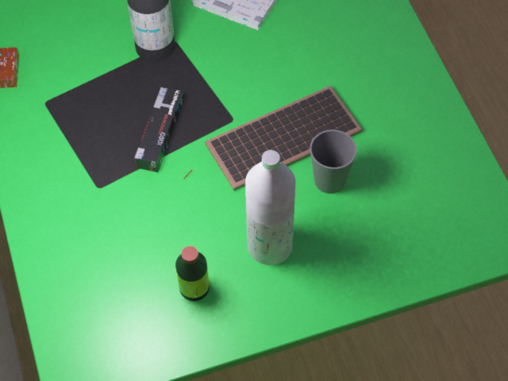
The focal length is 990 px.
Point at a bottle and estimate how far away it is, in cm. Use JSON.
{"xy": [192, 274], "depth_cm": 177.9}
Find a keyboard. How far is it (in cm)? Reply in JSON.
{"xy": [280, 134], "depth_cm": 204.2}
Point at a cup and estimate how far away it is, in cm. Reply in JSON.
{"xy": [332, 155], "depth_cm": 198.5}
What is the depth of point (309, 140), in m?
2.037
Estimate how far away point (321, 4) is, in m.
2.247
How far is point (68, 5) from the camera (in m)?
2.251
